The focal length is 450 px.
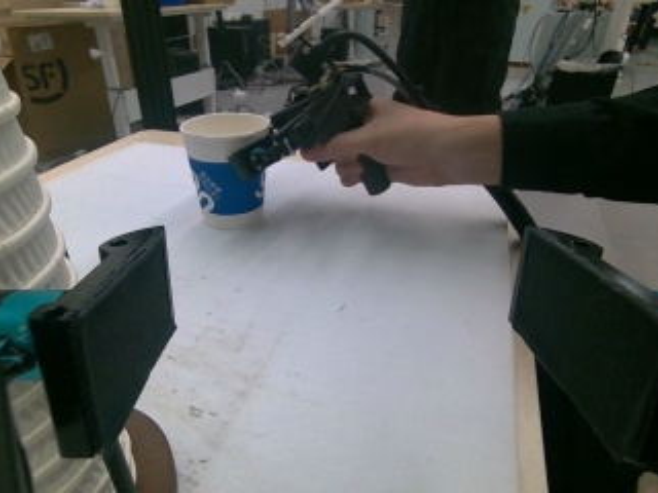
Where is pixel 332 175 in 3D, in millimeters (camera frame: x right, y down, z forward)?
(3, -85, 540)

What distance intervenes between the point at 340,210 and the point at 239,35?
12.181 ft

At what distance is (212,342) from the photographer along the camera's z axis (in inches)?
11.24

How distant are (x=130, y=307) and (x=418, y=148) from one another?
0.32 metres

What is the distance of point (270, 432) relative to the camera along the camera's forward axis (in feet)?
0.76

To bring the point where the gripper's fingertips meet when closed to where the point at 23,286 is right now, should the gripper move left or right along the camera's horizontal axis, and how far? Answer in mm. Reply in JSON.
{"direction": "left", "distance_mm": 85}

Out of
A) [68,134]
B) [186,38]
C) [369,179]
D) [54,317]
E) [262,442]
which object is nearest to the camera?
[54,317]

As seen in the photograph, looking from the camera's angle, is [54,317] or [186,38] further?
[186,38]

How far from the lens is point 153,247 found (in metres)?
0.09

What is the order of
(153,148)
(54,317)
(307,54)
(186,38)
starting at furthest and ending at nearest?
1. (186,38)
2. (153,148)
3. (307,54)
4. (54,317)

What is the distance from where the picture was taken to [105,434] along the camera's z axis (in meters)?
0.07

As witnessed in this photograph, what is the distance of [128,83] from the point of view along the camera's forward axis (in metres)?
2.12

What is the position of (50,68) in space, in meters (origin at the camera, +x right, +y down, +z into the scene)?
(-1.466, -0.936, 2.247)

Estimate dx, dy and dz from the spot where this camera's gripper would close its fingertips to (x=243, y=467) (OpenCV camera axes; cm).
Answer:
(-4.4, 9.9, 9.9)

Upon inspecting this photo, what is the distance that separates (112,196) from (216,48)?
144.84 inches

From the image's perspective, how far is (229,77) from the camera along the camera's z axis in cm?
381.0

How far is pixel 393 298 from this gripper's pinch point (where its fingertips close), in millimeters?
224

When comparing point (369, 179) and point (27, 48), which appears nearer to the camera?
point (369, 179)

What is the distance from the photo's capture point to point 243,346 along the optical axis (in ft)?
0.93

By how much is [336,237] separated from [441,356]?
0.525ft

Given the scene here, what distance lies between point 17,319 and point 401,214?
1.312ft

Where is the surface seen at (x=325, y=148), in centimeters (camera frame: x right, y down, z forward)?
(-0.3, -8.0, 36.6)

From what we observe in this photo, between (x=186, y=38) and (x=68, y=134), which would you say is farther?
(x=186, y=38)

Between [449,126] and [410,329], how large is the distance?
0.556 feet

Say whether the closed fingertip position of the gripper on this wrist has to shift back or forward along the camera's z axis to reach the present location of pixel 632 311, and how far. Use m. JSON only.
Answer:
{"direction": "back", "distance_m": 0.042}

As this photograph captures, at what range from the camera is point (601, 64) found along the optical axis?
2.42 meters

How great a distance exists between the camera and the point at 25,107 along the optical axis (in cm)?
222.4
